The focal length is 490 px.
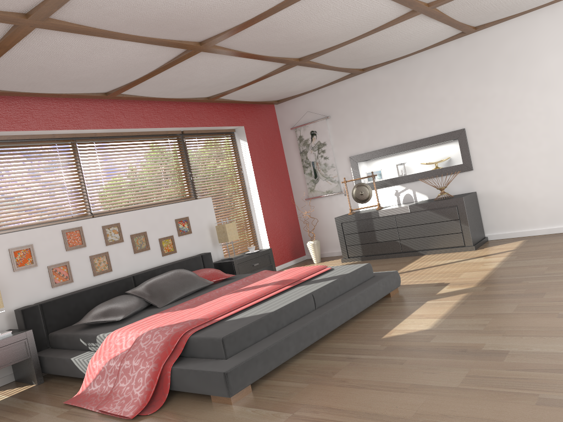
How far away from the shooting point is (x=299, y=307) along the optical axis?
3.35m

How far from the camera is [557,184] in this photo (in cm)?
531

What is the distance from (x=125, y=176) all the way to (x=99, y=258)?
3.59 ft

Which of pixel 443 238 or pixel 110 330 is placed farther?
pixel 443 238

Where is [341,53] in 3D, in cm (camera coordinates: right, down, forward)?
(62, -164, 508)

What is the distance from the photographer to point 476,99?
5683 millimetres

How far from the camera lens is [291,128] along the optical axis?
7.29m

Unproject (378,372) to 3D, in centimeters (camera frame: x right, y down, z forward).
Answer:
(52, 86, 260)

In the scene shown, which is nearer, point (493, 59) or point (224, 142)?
point (493, 59)

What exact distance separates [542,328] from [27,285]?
3.93 meters

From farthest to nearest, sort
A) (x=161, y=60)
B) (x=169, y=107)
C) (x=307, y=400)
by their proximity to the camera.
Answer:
(x=169, y=107) → (x=161, y=60) → (x=307, y=400)

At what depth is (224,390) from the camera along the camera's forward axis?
2.56m

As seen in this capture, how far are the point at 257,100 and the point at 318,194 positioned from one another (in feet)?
5.44

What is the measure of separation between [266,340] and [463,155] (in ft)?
13.0

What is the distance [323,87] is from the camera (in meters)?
6.61

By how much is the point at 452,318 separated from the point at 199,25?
2672 mm

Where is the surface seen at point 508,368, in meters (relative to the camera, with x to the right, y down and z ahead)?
(1.08, 0.75, 2.32)

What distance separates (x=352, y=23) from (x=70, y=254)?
3.26m

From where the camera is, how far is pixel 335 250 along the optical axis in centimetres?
718

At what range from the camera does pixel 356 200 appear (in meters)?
6.43

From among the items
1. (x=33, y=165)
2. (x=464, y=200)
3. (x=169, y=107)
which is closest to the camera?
(x=33, y=165)

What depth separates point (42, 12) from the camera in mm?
2833

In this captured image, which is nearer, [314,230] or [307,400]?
[307,400]
